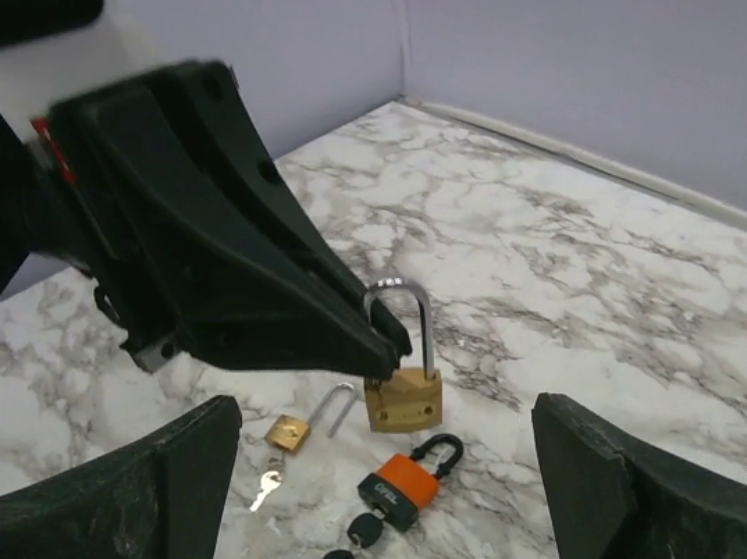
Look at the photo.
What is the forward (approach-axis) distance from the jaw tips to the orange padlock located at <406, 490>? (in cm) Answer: 8.1 centimetres along the approach axis.
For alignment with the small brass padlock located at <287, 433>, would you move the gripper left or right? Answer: Left, judging by the image.
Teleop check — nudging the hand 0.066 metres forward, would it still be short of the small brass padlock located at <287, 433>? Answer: Yes.
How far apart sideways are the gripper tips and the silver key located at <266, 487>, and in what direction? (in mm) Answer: Close to 105 millimetres left.
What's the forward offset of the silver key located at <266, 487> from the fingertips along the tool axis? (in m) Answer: About 0.101 metres.
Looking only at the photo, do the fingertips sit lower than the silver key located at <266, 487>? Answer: No.
